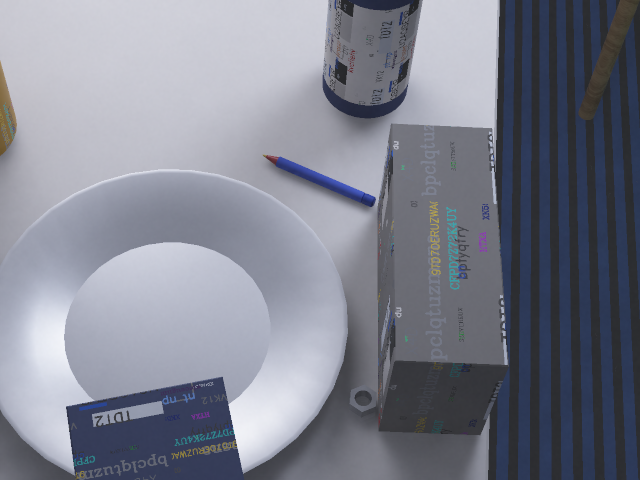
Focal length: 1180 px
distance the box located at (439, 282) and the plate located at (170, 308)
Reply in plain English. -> The distance is about 18.6 centimeters.
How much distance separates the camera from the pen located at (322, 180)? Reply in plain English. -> About 81.2 centimeters from the camera.
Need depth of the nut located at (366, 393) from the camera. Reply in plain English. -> About 73.1 centimeters.
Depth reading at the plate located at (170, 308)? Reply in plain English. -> Maybe 75.7 centimeters.
